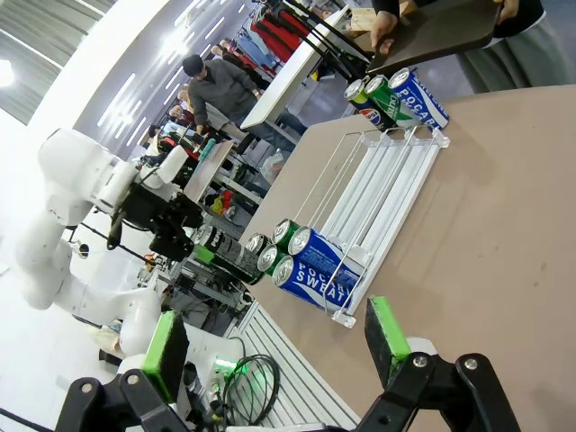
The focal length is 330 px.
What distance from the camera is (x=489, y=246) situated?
1.240 feet

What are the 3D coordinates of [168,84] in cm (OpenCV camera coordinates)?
(-173.1, -200.8, 422.2)

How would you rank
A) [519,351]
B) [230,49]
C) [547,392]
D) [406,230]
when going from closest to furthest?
[547,392], [519,351], [406,230], [230,49]

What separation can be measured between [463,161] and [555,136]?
0.560 feet

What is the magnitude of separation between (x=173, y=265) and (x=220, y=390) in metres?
1.89

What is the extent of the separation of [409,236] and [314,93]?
4.50m

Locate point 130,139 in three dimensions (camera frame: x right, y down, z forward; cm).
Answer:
(-233.1, -123.2, 435.4)

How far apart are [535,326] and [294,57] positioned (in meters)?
2.48

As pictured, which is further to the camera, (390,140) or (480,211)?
(390,140)

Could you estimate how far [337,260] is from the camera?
1.669 ft

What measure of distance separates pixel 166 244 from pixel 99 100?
4.11 meters

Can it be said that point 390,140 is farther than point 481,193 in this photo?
Yes

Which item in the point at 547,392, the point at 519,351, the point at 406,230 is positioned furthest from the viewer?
the point at 406,230

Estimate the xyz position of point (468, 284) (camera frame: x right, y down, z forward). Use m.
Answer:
(0.235, 0.080, 0.378)

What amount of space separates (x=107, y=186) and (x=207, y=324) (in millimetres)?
3148

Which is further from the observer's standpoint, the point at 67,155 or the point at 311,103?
the point at 311,103

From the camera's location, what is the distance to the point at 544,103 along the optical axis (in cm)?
37.7

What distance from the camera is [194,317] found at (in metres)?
3.30

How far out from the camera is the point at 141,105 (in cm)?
420.0

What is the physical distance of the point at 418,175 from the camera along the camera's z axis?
55.1 cm

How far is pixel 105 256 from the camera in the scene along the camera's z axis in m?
2.50

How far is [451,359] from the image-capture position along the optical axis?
1.119 ft

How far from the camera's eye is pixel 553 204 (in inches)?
12.38
